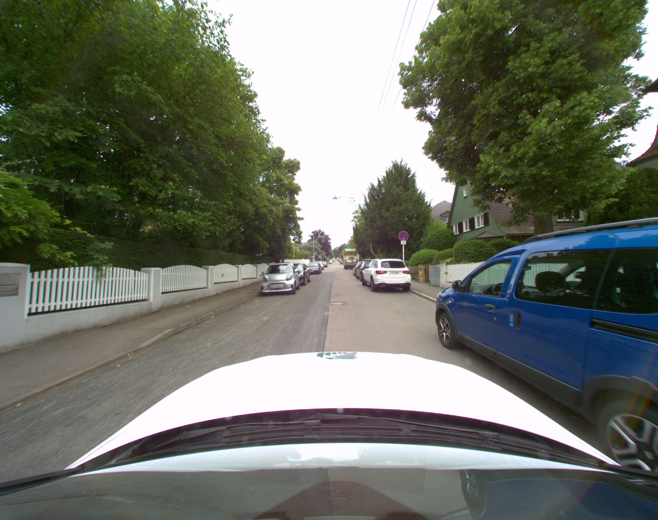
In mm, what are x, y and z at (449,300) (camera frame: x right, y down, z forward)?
(1976, 706, 4212)

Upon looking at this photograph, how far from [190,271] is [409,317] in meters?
8.52

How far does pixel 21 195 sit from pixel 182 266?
5397 mm

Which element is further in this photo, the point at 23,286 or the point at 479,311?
the point at 23,286

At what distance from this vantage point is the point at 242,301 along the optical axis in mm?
10010

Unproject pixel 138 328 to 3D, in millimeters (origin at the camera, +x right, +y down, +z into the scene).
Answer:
(-4617, 1643, 5825)

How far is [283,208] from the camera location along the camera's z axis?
62.0 feet

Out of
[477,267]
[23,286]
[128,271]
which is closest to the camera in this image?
[477,267]

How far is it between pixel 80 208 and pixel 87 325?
479 cm

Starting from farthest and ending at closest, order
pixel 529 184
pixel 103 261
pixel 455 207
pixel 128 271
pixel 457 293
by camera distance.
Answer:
pixel 455 207, pixel 529 184, pixel 128 271, pixel 103 261, pixel 457 293

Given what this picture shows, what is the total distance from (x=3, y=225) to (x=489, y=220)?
22.6 metres

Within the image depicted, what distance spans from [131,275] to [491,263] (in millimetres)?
8723

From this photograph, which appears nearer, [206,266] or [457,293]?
[457,293]

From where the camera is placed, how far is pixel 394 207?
24.2 metres

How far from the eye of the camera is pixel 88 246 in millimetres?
6097

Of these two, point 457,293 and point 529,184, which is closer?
point 457,293

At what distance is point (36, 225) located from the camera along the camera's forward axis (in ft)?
14.5

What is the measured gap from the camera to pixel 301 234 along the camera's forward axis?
63.7 feet

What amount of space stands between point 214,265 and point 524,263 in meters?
12.7

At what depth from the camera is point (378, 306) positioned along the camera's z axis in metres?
8.10

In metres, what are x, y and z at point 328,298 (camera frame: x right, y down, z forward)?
(-0.21, 1.58, 9.92)

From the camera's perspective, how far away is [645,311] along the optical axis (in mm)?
1597

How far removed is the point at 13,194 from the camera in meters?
4.01
